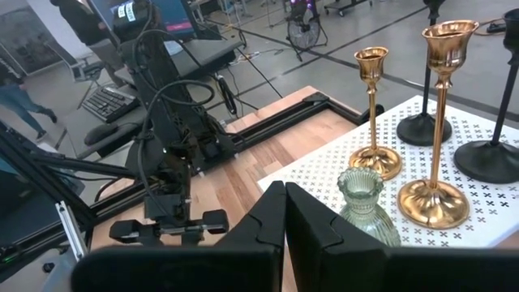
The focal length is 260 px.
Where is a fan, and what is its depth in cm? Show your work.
Position in the image: (303, 27)
Opposite edges: (288, 33), (320, 22)
Size in pixels = sqrt((320 - 288)^2 + (33 - 22)^2) = 34 px
True size: about 45.9 cm
Distance from the camera = focal length * true size / size in pixels = 260 * 45.9 / 34 = 351.0 cm
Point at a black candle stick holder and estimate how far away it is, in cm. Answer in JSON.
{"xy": [485, 158], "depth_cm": 29.5}
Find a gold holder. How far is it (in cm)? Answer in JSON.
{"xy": [433, 203], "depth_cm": 27.7}
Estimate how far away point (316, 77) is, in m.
2.98
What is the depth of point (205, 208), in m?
0.62
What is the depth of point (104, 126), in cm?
96.9
